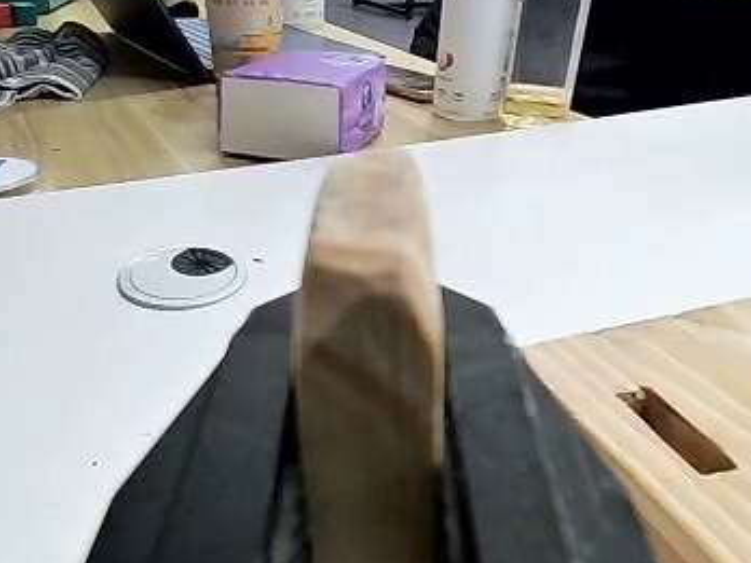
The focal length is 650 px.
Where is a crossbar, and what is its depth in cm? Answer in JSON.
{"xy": [363, 320], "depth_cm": 5.9}
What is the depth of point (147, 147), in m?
0.46
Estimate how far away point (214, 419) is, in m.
0.06
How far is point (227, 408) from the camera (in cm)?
6.5
